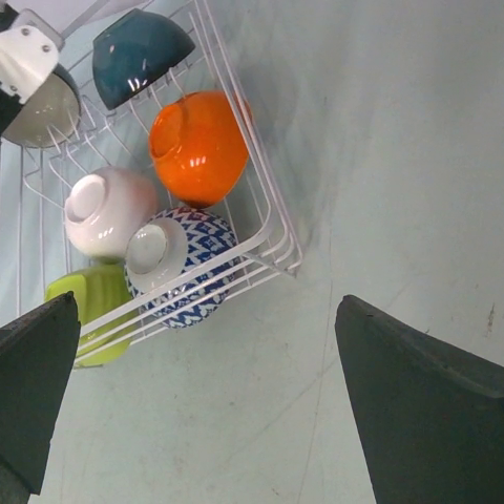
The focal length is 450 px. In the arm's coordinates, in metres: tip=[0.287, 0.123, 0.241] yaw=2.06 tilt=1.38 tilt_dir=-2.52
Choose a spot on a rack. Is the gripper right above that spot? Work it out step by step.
Rack: at (255, 201)
Where the gripper would land: (386, 391)
Error right in the picture ≈ -0.093 m
Error up in the picture ≈ 0.188 m
Picture right, in the arm's axes = (cos(yaw), sin(yaw)) = (cos(2.06), sin(2.06)) = (-0.470, 0.883)
Picture up, in the arm's axes = (-sin(yaw), cos(yaw)) = (-0.883, -0.470)
Move = error right × picture right + error up × picture up = -0.093 × (-0.470, 0.883) + 0.188 × (-0.883, -0.470) = (-0.122, -0.170) m
New position = tip + move = (0.287, 0.123) + (-0.122, -0.170) = (0.165, -0.047) m
Distance to move = √((-0.122)² + (-0.170)²) = 0.209 m
Lined up (within 0.02 m)? 0.209 ≥ 0.02, so no
